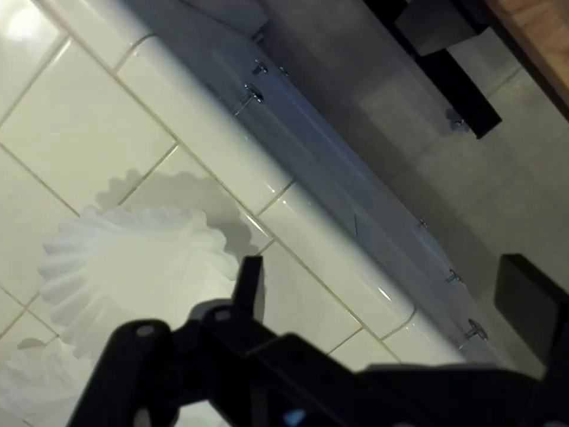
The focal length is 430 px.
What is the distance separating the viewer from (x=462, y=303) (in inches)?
24.52

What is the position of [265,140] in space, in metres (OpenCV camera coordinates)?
(-0.017, -0.064, 0.382)

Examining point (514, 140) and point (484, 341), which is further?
point (514, 140)

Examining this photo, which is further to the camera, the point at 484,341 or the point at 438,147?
the point at 438,147

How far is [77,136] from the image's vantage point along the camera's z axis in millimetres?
366

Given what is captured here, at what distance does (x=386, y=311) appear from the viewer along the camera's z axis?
1.217 feet

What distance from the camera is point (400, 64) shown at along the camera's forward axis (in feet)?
3.737

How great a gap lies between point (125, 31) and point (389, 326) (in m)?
0.318

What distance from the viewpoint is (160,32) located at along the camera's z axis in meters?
0.358

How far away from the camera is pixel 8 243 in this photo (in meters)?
0.407

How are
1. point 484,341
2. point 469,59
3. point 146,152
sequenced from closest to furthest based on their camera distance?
point 146,152 → point 484,341 → point 469,59

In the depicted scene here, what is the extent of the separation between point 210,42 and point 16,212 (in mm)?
281

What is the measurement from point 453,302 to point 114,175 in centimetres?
43.2

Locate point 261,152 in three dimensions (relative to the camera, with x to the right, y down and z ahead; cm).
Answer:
(-1.8, -5.0, 35.4)

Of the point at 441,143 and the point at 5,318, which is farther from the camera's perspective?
the point at 441,143

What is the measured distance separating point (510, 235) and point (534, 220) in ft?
0.244

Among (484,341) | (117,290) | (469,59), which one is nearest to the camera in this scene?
(117,290)

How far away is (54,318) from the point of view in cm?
41.5

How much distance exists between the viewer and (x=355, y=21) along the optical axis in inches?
44.34

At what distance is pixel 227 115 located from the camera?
0.349 m

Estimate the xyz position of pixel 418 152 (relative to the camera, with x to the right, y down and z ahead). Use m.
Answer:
(0.373, -0.170, 1.194)

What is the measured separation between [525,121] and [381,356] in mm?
999

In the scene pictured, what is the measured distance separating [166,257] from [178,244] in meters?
0.017
